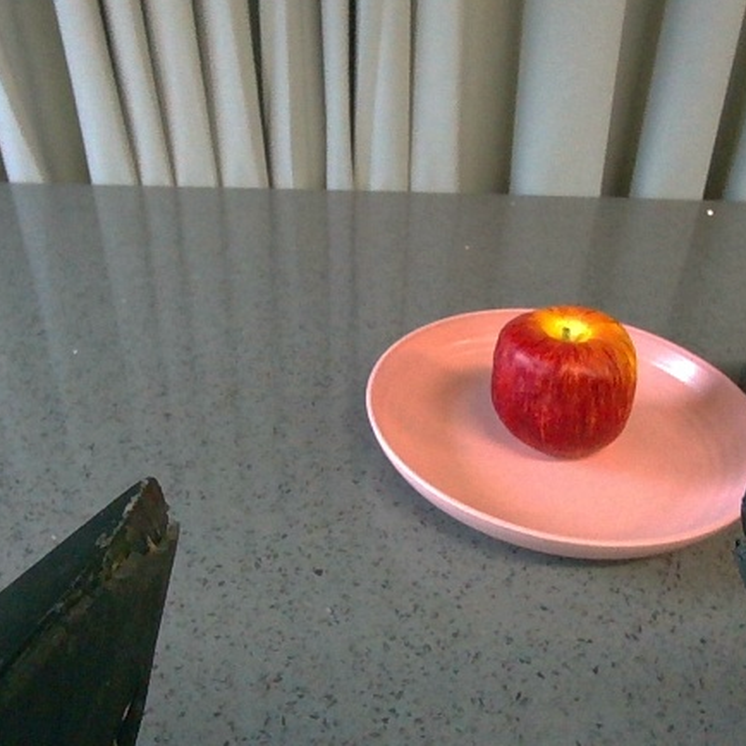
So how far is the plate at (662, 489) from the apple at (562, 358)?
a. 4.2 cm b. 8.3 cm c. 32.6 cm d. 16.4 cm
b
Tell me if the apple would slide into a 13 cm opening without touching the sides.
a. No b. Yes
b
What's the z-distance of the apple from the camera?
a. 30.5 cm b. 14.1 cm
a
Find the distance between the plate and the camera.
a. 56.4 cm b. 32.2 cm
b
